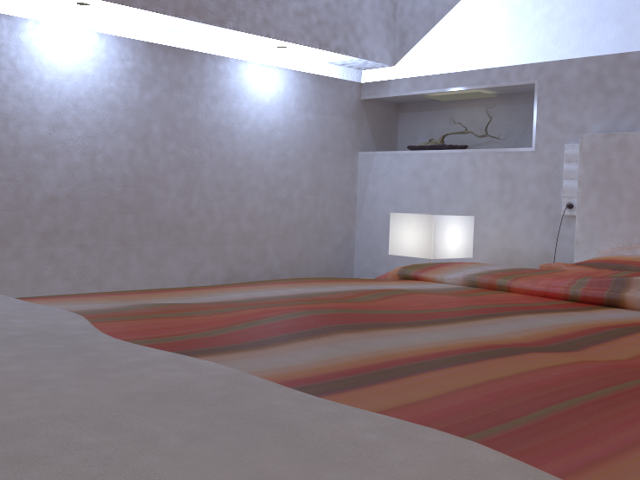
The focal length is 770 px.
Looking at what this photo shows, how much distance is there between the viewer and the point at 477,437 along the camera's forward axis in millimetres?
692

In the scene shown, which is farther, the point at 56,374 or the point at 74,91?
the point at 74,91

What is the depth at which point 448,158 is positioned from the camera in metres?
3.54

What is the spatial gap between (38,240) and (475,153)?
1872 mm

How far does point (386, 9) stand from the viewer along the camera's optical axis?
3.70 meters

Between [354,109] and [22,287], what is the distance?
1877mm

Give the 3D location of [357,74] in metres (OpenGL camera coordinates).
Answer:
(0.19, 0.85, -3.91)

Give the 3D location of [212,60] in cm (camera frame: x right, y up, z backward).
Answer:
(-46, 78, -330)

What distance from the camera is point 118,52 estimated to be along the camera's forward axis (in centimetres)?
300

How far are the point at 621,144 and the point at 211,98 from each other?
1.67m

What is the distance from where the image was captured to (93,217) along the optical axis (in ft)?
9.77

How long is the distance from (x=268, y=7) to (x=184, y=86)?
486 millimetres

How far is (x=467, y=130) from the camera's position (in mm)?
3675

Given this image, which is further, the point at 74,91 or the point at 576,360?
the point at 74,91

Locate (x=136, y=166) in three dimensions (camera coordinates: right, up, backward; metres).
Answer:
(-0.74, 0.30, -3.09)

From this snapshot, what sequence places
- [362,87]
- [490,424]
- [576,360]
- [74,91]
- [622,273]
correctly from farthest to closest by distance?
1. [362,87]
2. [74,91]
3. [622,273]
4. [576,360]
5. [490,424]

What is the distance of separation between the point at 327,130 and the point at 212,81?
28.2 inches

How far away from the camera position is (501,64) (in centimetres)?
332

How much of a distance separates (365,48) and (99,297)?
2433 mm

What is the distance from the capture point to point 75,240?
2.93 meters

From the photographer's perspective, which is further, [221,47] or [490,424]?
[221,47]

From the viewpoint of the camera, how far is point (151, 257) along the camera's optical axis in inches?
125

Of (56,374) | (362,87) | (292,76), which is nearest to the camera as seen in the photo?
(56,374)
